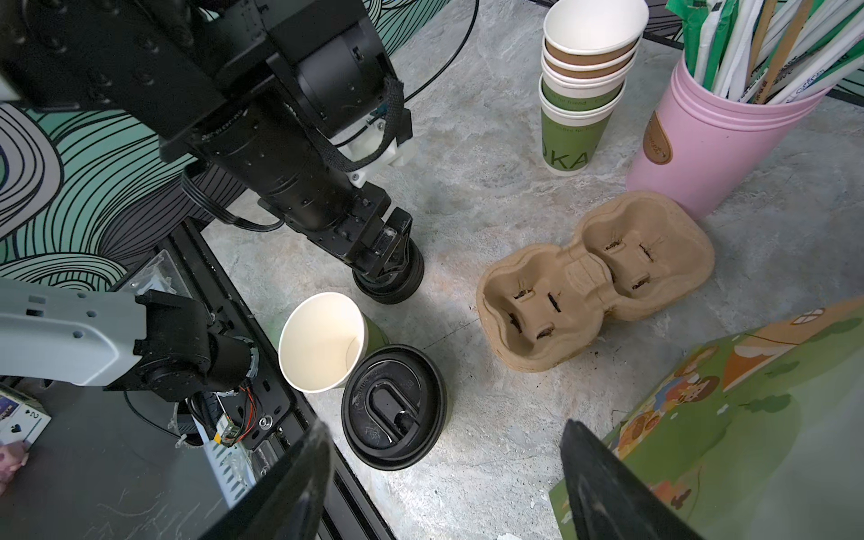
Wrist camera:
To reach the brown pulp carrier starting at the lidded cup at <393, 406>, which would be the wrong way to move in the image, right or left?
Left.
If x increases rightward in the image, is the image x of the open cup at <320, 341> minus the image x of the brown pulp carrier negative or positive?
Negative.
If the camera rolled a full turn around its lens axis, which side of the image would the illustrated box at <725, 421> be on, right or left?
Right.
